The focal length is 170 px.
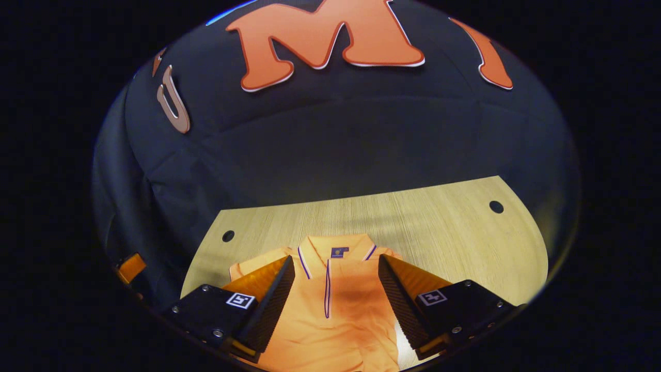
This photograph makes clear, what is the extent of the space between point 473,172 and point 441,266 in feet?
1.17

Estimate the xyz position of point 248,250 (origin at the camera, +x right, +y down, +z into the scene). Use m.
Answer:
(-0.233, 0.191, 0.398)

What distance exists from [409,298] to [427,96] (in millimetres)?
359

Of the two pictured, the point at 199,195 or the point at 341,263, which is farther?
the point at 199,195

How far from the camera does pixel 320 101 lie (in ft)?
0.91

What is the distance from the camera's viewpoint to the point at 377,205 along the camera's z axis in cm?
44.8

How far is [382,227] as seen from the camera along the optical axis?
0.38 meters

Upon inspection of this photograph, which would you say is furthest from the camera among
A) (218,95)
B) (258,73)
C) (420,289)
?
(218,95)

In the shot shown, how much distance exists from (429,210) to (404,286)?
0.36m

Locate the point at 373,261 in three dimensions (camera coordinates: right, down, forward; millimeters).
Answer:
(84, 160, 298)

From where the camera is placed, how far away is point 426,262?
273mm

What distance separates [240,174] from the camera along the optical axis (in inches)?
17.40

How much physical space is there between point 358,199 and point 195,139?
0.53 meters

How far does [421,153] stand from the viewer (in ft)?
1.16

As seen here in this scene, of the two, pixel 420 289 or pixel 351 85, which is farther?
pixel 351 85

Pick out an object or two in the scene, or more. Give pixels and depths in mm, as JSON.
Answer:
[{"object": "wooden table", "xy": [439, 227], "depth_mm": 332}, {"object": "tabletop", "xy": [227, 236], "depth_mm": 456}, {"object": "orange polo shirt", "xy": [330, 314], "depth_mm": 215}]

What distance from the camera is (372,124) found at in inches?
12.24

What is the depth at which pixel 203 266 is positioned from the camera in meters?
0.35
